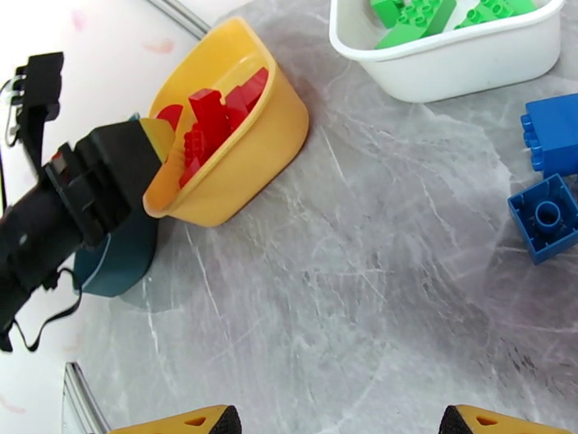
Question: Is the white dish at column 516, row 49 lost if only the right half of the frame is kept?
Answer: no

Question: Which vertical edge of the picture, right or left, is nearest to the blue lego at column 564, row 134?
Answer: right

